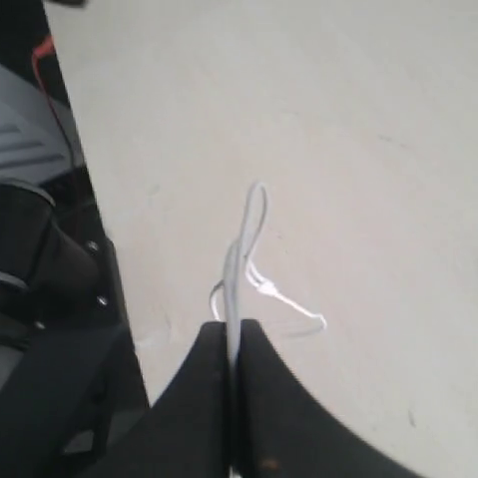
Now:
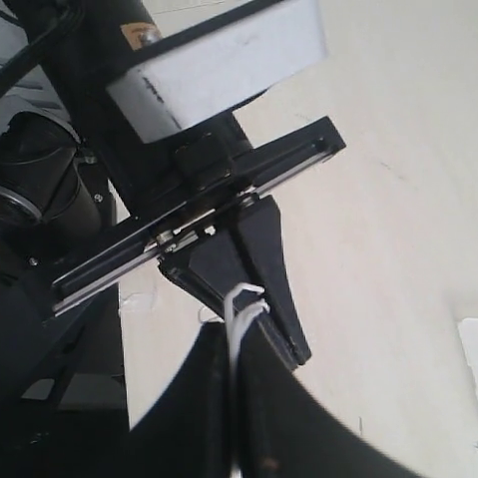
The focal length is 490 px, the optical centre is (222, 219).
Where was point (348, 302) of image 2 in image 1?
[370, 291]
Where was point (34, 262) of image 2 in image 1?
[41, 326]
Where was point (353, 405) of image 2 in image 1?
[399, 401]
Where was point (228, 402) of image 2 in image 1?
on the gripper
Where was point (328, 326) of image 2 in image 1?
[354, 322]
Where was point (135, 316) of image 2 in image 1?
[154, 357]
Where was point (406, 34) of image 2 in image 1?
out of view
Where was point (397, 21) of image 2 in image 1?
out of view
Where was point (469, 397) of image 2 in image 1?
out of view
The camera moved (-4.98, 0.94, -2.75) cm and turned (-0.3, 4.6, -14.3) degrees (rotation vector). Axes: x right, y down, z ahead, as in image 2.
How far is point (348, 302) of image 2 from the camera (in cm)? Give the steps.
Same point in image 1: (370, 291)
Lens distortion: small
Corrected for the turn = (370, 291) rotated by (0.3, -4.6, 14.3) degrees = (307, 316)
Shift in x = 307 - 348 = -41 px
Pixels from centre = 307 - 222 = 85 px
Depth = (focal length · move right - pixels from centre · move ahead) / shift = (490 · (-4.98) - 85 · (-2.75)) / (-41) = (-2440.2 - (-233.75)) / (-41) = -2206.45 / (-41) = 53.8 cm
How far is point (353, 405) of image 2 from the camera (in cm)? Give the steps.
Same point in image 1: (399, 401)
Lens distortion: small
Corrected for the turn = (399, 401) rotated by (0.3, -4.6, 14.3) degrees = (307, 427)
Shift in x = 307 - 353 = -46 px
Pixels from centre = 307 - 222 = 85 px
Depth = (focal length · move right - pixels from centre · move ahead) / shift = (490 · (-4.98) - 85 · (-2.75)) / (-46) = (-2440.2 - (-233.75)) / (-46) = -2206.45 / (-46) = 48.0 cm
